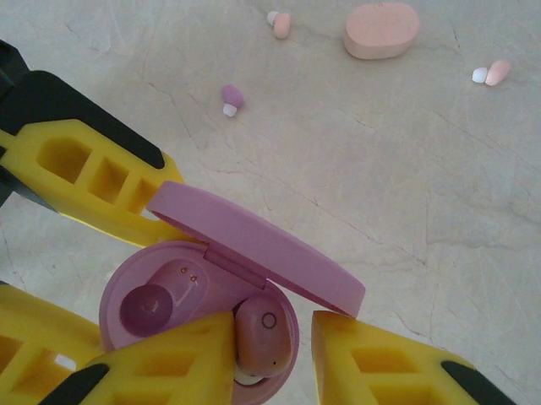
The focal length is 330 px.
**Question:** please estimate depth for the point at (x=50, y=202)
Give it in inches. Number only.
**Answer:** 3.6

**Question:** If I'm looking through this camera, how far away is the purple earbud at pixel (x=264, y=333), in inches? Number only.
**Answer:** 3.6

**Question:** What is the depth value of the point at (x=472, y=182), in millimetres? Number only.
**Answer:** 268

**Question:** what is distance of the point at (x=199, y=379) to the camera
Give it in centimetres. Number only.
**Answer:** 5.9

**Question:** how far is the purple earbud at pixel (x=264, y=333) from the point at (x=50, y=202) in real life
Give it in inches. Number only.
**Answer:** 2.8

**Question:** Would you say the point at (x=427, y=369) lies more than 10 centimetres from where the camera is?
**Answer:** no

